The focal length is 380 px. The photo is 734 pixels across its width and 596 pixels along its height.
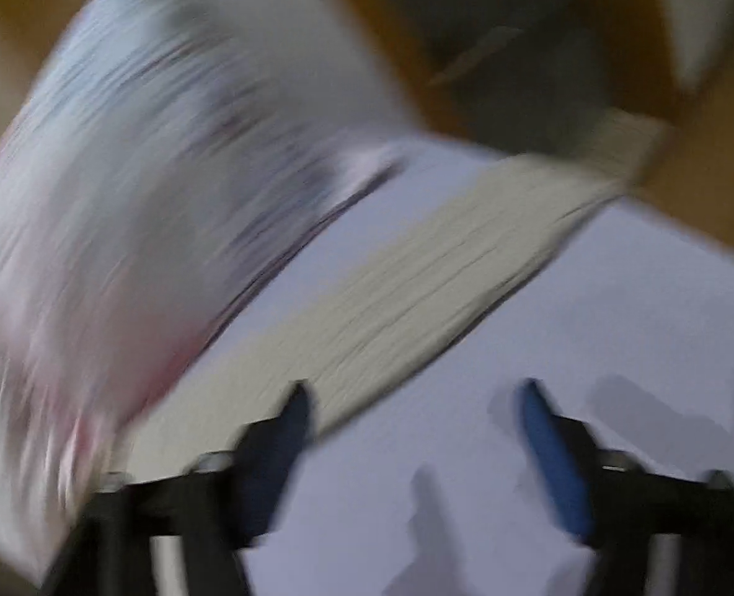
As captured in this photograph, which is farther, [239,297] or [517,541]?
[239,297]

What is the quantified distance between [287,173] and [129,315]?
194 mm

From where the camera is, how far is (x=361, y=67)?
489 millimetres

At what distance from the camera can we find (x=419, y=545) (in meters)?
0.149

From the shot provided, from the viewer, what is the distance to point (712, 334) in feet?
0.372

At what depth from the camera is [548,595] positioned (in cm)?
10.3

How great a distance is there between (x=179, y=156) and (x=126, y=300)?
13.5cm

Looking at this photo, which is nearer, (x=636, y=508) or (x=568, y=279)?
(x=636, y=508)

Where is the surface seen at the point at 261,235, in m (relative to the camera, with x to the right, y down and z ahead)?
(-0.094, -0.054, 0.325)

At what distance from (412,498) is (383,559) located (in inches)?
1.42

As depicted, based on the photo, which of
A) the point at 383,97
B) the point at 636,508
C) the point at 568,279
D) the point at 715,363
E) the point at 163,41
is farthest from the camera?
the point at 383,97

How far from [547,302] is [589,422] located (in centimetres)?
6.7

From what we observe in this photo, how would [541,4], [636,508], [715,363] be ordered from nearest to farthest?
[636,508]
[715,363]
[541,4]

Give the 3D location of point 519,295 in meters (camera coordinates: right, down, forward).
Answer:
(0.080, -0.001, 0.190)

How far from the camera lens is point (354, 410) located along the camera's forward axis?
0.215 meters

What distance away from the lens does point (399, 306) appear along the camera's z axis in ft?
0.771

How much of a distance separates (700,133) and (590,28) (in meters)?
0.567

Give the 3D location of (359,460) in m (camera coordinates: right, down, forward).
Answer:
(-0.006, 0.088, 0.195)

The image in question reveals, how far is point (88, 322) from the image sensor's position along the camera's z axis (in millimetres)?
287

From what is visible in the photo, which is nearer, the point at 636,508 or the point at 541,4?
the point at 636,508

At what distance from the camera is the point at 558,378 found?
15.4cm

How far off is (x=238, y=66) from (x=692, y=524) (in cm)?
40.1

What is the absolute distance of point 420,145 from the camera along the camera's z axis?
1.088ft
